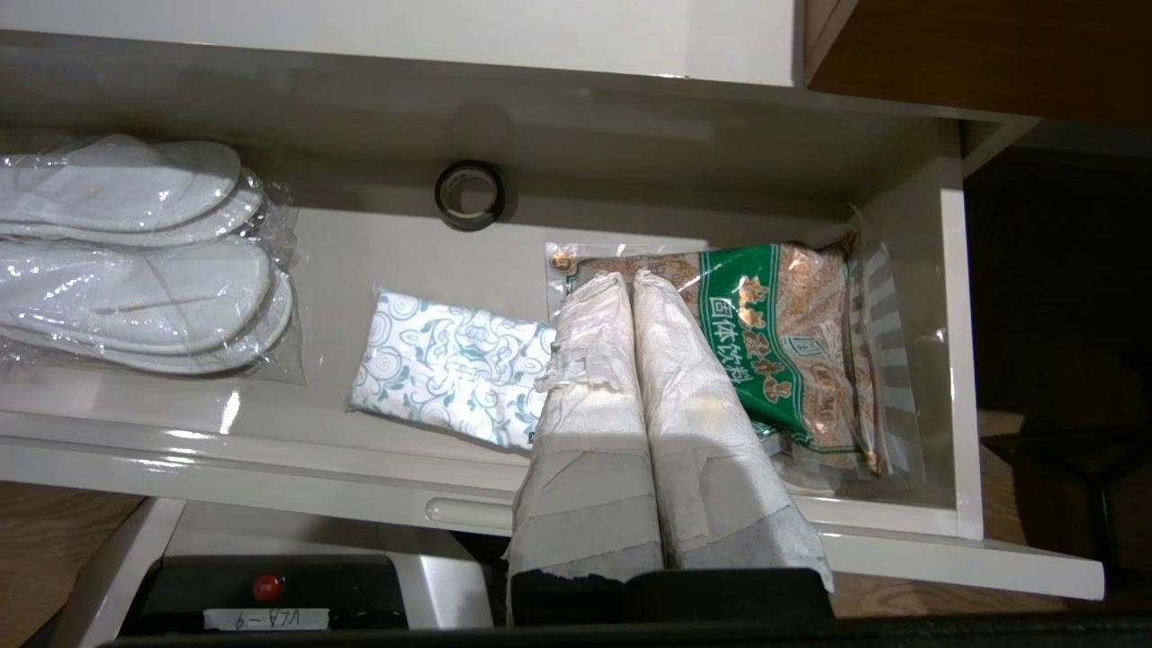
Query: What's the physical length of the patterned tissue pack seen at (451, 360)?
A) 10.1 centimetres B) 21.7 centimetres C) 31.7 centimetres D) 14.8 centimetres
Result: D) 14.8 centimetres
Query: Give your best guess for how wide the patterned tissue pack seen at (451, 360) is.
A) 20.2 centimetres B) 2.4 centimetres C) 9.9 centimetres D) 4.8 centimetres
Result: C) 9.9 centimetres
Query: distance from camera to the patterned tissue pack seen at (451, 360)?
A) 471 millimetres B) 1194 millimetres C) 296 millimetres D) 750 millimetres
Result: A) 471 millimetres
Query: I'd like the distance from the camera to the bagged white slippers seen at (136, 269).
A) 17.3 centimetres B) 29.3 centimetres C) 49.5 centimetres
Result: C) 49.5 centimetres
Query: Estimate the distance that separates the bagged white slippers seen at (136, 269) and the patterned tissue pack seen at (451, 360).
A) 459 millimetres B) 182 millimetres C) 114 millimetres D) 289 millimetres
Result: D) 289 millimetres
